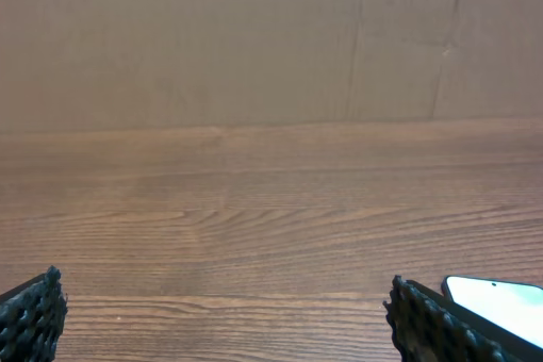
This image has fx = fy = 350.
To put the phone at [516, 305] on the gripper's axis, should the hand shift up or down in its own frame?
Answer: down
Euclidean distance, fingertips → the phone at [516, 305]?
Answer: 29.5 cm
